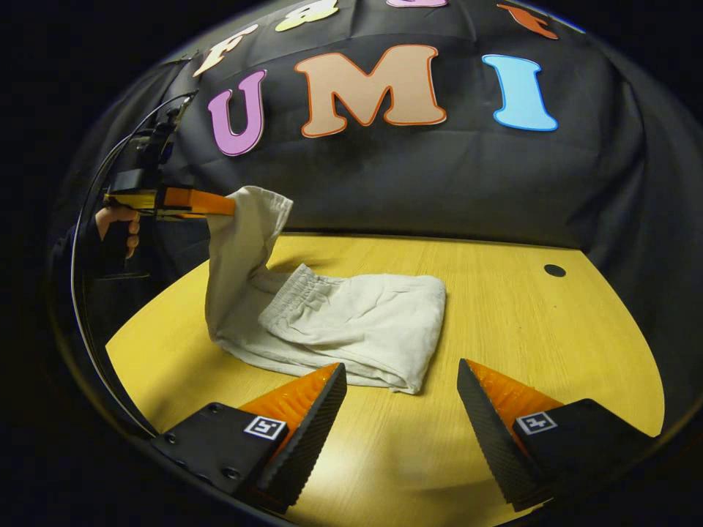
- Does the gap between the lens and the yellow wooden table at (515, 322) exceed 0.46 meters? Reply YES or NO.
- NO
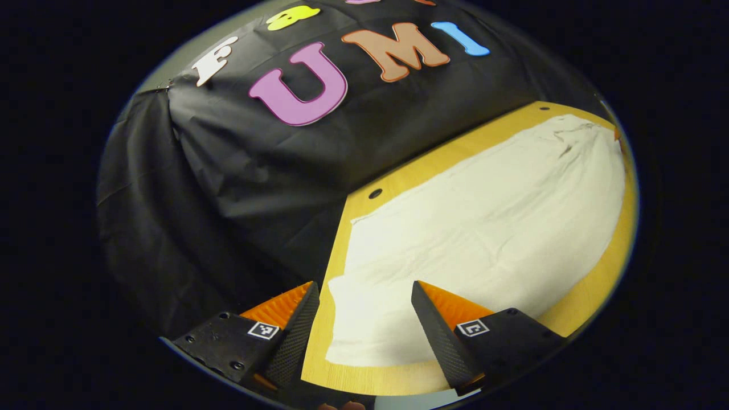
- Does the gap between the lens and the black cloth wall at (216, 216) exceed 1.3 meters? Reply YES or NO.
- NO
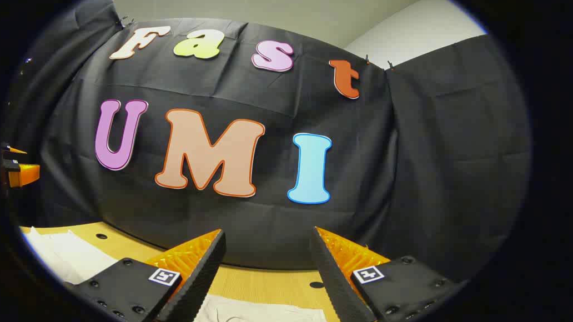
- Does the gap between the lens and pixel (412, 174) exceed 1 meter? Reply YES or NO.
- NO
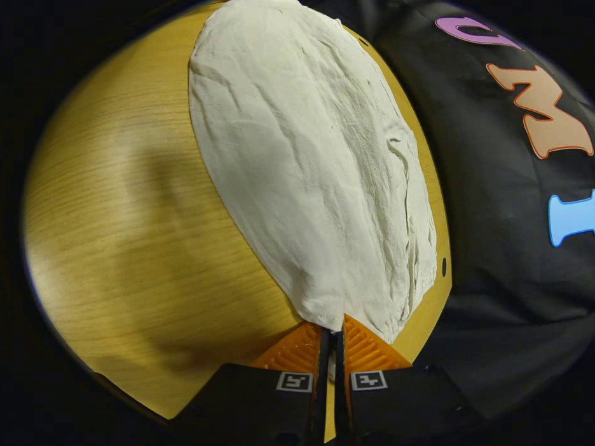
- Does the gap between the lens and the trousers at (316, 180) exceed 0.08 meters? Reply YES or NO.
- YES
